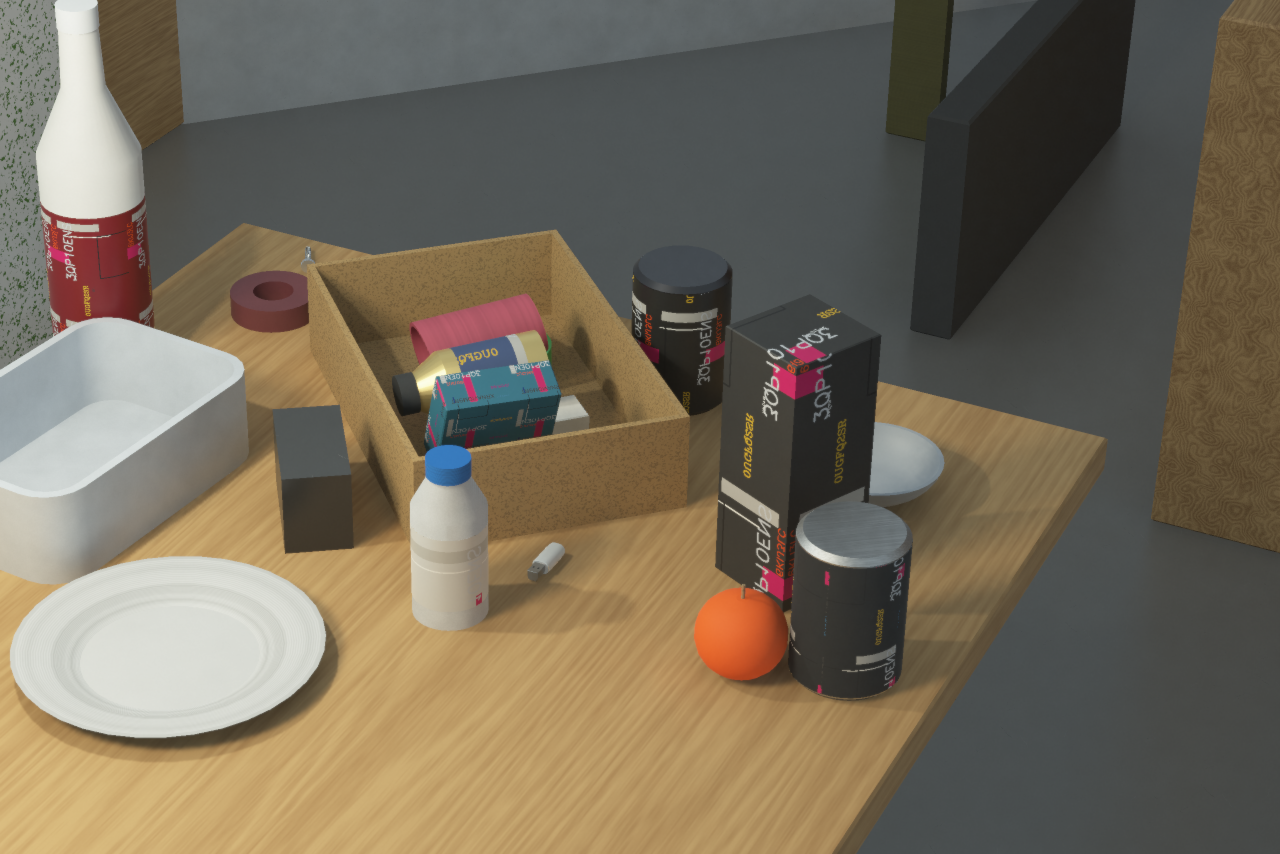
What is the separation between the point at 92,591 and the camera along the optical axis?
188.3 cm

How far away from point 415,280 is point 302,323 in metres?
0.10

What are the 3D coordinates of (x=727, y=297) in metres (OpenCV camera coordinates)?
(0.065, -0.096, 2.087)

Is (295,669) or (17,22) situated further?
(17,22)

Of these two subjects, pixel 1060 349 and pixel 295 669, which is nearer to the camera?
pixel 295 669

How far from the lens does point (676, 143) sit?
186.18 inches

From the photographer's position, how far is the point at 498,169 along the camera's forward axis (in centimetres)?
462.8

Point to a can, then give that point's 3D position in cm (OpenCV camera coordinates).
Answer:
(849, 600), at (13.1, 10.9, 177.4)

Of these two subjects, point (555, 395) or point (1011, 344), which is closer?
point (555, 395)

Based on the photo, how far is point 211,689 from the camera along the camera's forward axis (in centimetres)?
180.7

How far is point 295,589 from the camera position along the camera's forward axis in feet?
6.19

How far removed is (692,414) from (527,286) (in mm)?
195

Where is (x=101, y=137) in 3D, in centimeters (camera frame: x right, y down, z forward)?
(-38.7, -20.8, 203.0)

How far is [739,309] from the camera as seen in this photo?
423.6 centimetres

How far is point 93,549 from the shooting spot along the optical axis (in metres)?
1.92

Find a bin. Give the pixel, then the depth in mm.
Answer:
(94, 421), 2090 mm

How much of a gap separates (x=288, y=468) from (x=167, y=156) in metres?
2.80

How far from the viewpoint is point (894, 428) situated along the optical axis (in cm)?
206.5

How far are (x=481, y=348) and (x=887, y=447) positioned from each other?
1.000 ft
